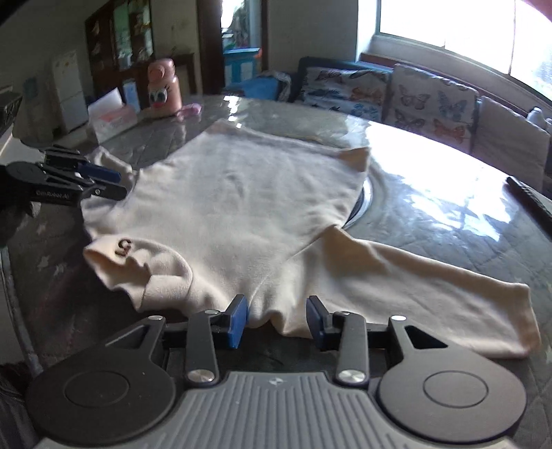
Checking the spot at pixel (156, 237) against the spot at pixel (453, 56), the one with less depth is the spot at pixel (156, 237).
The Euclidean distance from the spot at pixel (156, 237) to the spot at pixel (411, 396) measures 0.250 m.
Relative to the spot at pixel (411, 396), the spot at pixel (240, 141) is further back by 0.364 m.
